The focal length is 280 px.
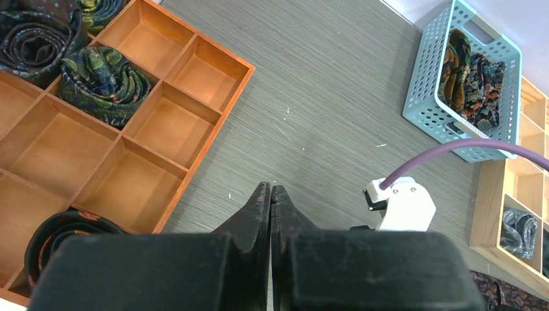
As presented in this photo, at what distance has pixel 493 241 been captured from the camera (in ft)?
1.573

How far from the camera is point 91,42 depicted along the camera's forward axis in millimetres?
313

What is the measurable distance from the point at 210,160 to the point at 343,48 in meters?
0.336

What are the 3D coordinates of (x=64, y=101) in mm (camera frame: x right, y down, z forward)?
(-221, -59, 291)

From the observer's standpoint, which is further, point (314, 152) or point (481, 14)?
point (481, 14)

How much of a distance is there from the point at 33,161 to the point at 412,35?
706 millimetres

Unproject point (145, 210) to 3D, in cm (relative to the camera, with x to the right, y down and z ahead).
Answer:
(-15.4, 6.4, 33.2)

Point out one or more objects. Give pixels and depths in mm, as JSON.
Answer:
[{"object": "brown tray", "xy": [217, 71], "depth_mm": 414}]

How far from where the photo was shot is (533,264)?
0.505 metres

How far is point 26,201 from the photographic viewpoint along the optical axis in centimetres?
29.5

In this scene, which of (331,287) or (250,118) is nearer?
(331,287)

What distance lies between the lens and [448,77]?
22.50 inches

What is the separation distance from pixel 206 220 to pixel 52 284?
0.341m

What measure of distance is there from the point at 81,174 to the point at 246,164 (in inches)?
7.80

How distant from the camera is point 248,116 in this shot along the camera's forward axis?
41.8cm

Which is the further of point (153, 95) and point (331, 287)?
point (153, 95)

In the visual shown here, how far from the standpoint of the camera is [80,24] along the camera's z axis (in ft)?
0.946

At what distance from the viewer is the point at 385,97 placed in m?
0.534
